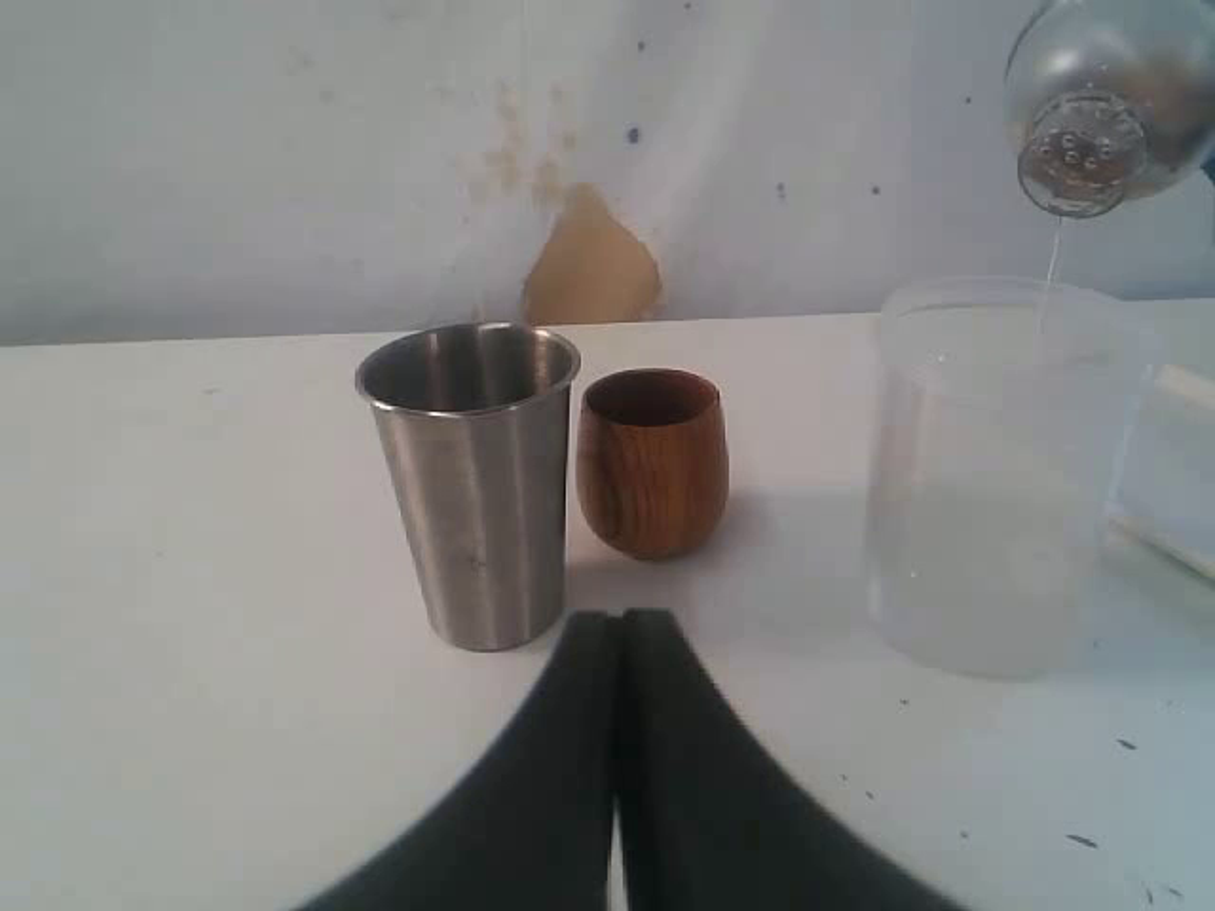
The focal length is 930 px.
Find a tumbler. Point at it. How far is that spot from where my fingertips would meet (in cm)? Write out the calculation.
Where the fingertips would meet: pixel (617, 662), depth ≈ 12.0 cm
Tumbler: pixel (475, 484), depth ≈ 35.0 cm
Ahead = object depth − fingertip depth = 35.0 − 12.0 = 23.0 cm
Right of the fingertips ≈ -5.0 cm
Down from the fingertips ≈ -0.5 cm
Straight-line distance = √(ahead² + right² + down²) = √(23.0² + (-5.0)² + (-0.5)²) = 23.5 cm
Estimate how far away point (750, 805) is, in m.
0.074
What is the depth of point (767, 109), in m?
0.678
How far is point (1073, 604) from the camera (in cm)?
37.2
